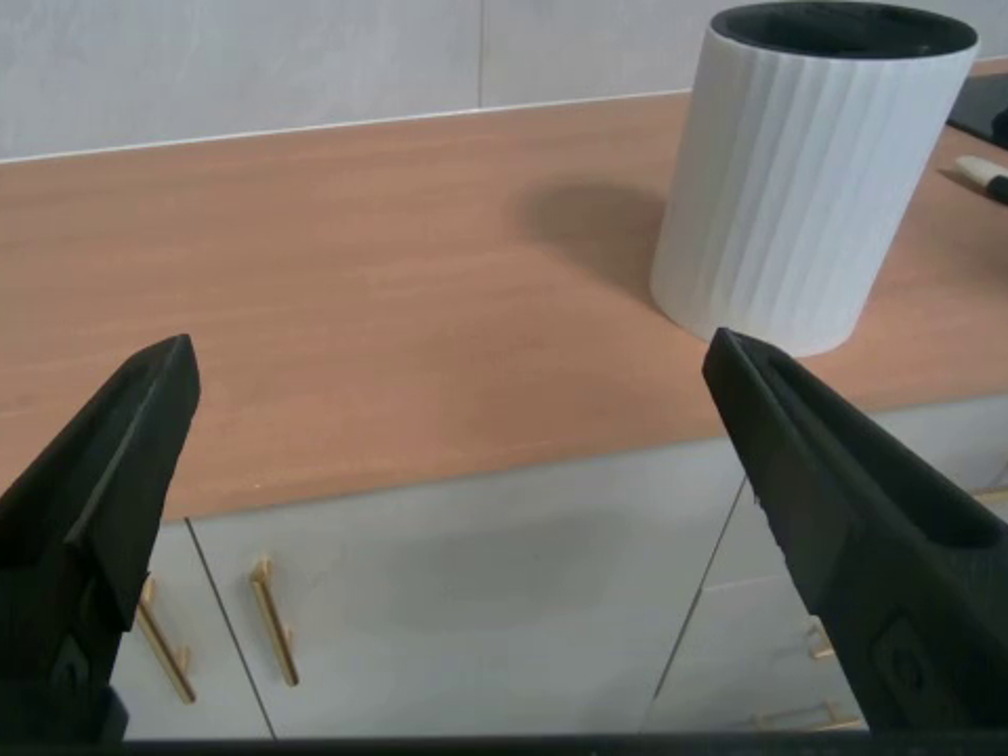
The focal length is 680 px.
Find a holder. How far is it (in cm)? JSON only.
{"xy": [807, 179], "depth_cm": 39.2}
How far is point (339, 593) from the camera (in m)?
0.48
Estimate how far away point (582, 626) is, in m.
0.61
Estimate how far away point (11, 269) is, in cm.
60.1
